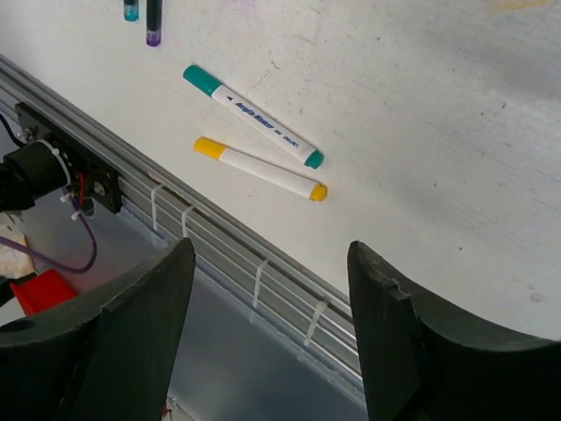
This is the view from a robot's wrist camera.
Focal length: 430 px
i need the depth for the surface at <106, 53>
~14.9 inches
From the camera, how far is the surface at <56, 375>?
~2.5 inches
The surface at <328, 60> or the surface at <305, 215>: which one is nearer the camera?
the surface at <328, 60>
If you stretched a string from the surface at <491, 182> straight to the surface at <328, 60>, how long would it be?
~4.4 inches
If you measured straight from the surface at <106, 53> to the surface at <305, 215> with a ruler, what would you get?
~9.2 inches
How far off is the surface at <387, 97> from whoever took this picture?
~9.1 inches
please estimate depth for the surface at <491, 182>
~8.7 inches
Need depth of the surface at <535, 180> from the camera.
~8.1 inches
